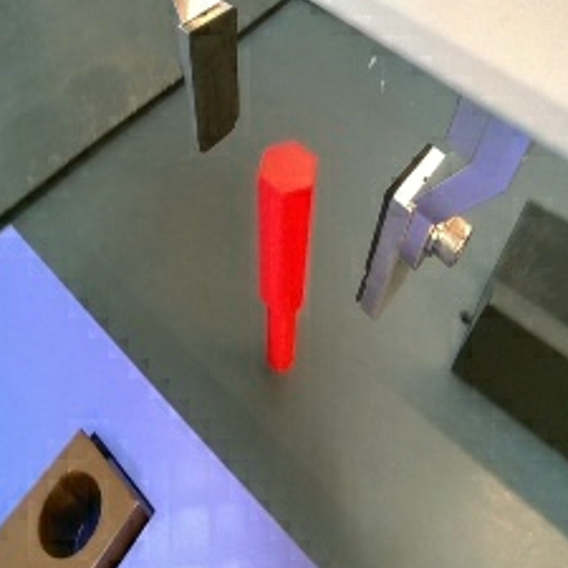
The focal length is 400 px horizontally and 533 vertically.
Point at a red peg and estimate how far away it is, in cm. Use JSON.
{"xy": [286, 172], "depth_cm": 14.0}
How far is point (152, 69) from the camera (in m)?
0.329
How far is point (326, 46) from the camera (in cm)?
38.3
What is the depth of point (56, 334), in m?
0.163
